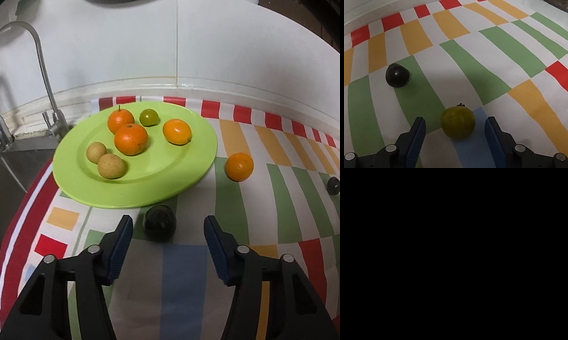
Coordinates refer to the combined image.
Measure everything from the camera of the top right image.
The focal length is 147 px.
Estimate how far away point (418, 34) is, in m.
0.228
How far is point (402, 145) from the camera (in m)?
0.077
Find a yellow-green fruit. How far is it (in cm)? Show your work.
Position in the image: (458, 125)
Edge pixels: (442, 129), (474, 116)
Span in pixels = √((474 - 442)² + (129 - 116)²) = 35 px
True span ≈ 2.7 cm
Distance from the camera = focal length · true span / span in pixels = 147 · 2.7 / 35 = 11.3 cm
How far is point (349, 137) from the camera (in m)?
0.120
